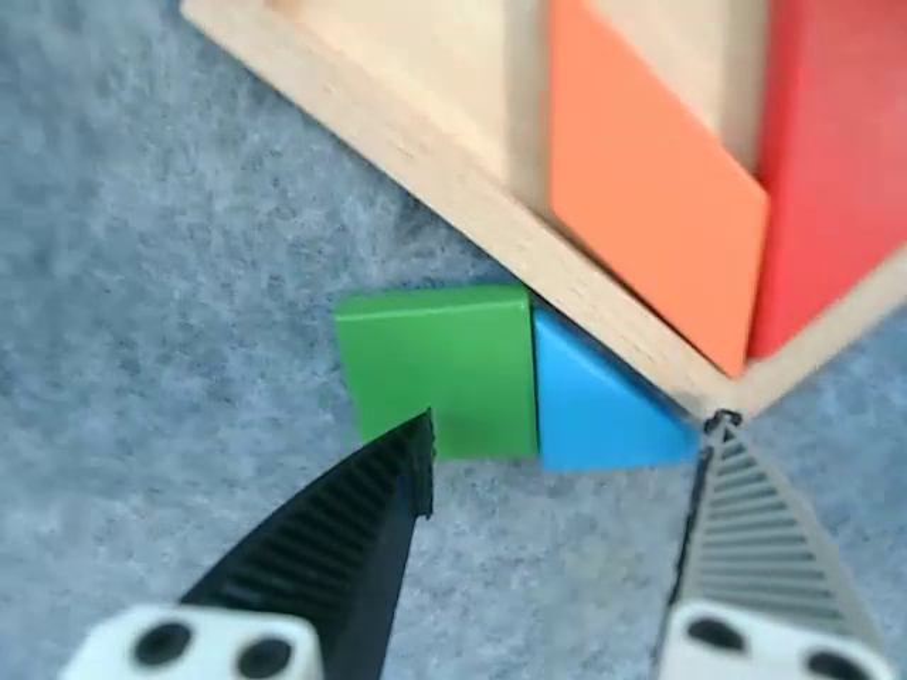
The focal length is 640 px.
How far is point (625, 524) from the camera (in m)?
0.146
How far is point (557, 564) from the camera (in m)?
0.153
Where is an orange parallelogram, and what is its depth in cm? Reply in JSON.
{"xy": [649, 191], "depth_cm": 10.3}
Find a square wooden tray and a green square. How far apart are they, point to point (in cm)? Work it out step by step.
Square wooden tray: pixel (430, 85), depth ~ 10.5 cm
Green square: pixel (448, 350), depth ~ 11.6 cm
Offset in the image plane ~ 4.3 cm
Depth offset = 11.6 - 10.5 = 1.1 cm
Total distance = sqrt(offset in the image plane**2 + depth offset**2) = sqrt(4.3**2 + 1.1**2) = 4.4 cm
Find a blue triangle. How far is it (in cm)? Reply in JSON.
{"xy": [603, 417], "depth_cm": 12.4}
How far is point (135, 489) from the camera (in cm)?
14.9
